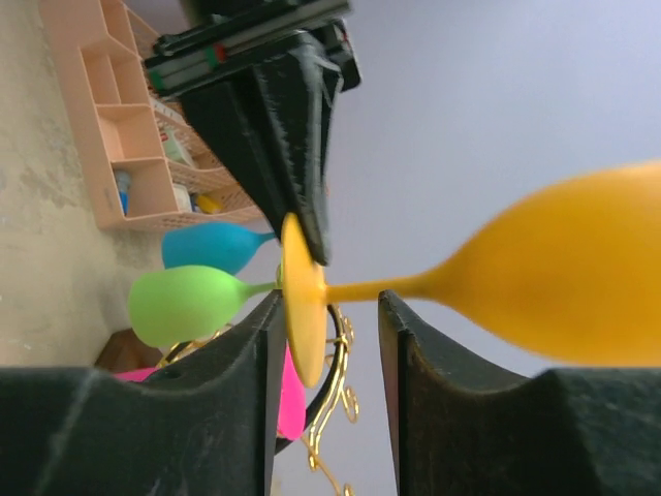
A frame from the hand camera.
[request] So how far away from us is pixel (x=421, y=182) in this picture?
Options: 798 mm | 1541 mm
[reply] 798 mm
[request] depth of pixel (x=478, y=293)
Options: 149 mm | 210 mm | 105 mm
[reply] 149 mm
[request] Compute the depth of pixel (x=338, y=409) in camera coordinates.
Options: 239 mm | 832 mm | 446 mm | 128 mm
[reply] 832 mm
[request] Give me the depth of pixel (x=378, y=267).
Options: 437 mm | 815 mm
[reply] 815 mm
